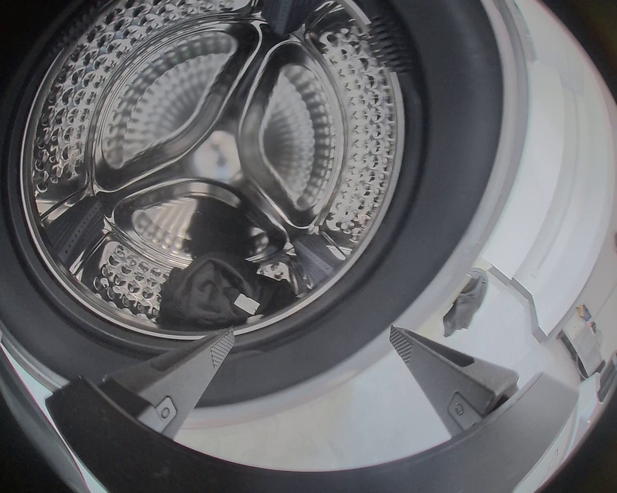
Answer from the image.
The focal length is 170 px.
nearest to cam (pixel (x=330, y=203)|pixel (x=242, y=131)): pixel (x=242, y=131)
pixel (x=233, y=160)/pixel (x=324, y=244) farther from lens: pixel (x=324, y=244)
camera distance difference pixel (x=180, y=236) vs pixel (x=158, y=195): 2.3 inches
